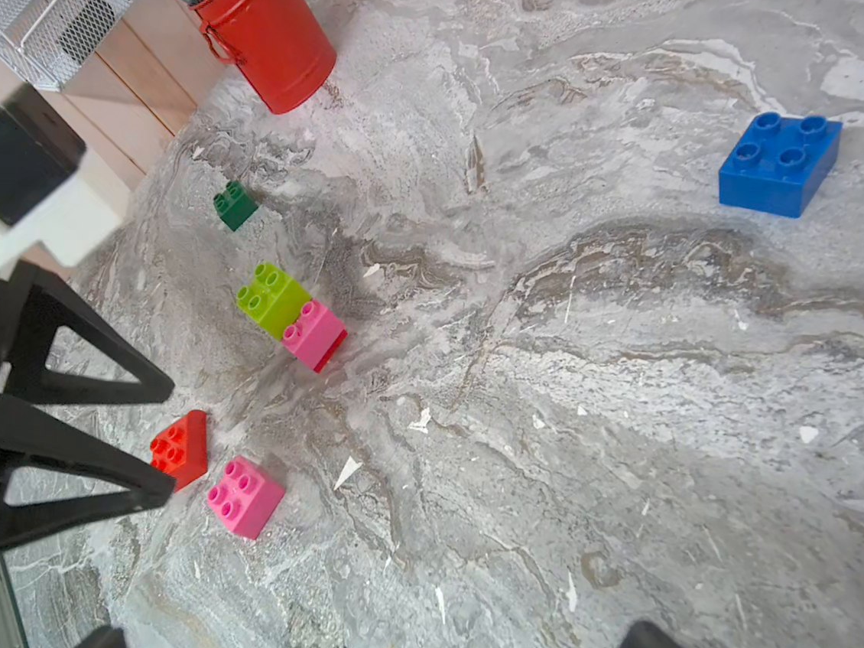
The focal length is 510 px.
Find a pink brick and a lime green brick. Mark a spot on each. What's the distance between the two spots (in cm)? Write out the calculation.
Pink brick: at (246, 497), depth ~ 29.2 cm
Lime green brick: at (271, 300), depth ~ 29.8 cm
Gap across the image ~ 10.6 cm
Depth gap = 29.8 - 29.2 = 0.6 cm
Distance = sqrt(gap across the image**2 + depth gap**2) = sqrt(10.6**2 + 0.6**2) = 10.6 cm
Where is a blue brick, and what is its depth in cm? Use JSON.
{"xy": [781, 160], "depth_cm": 21.4}
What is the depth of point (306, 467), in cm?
30.5
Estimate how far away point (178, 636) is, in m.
0.297
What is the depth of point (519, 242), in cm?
29.8
